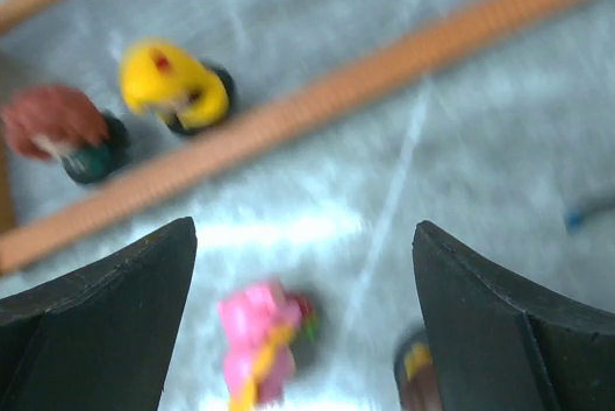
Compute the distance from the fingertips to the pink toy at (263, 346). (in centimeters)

Looks like 8.2 cm.

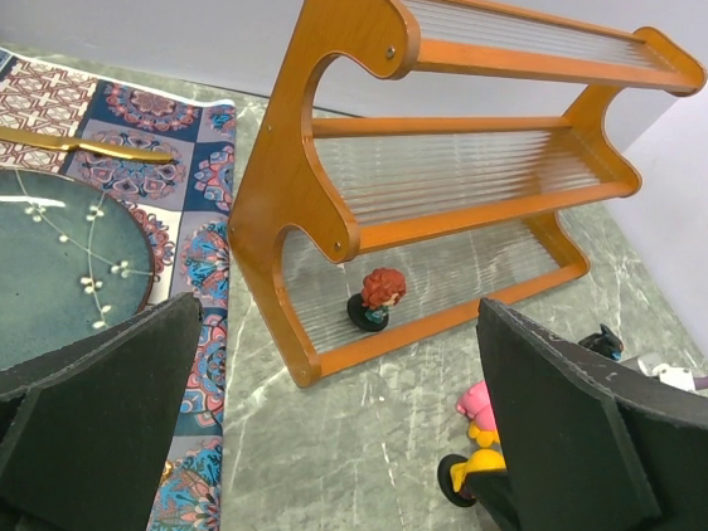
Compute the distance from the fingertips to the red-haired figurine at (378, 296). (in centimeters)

Looks like 32.8 cm.

